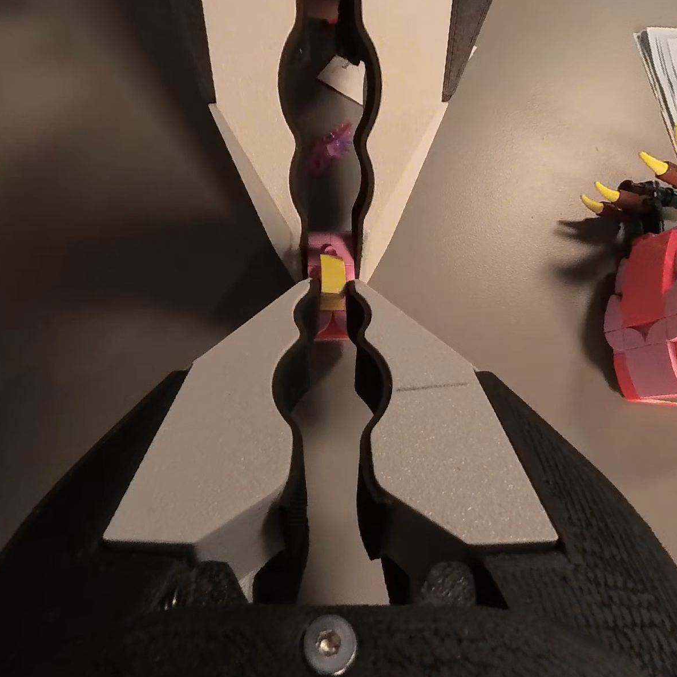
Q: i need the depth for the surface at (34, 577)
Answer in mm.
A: 61 millimetres
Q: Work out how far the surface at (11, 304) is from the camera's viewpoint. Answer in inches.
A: 6.7 inches
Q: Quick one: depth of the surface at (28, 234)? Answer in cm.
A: 17.7 centimetres
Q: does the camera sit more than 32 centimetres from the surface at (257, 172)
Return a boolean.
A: False
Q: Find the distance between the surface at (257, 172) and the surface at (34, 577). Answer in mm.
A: 113 millimetres
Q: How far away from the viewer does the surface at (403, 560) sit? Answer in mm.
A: 74 millimetres
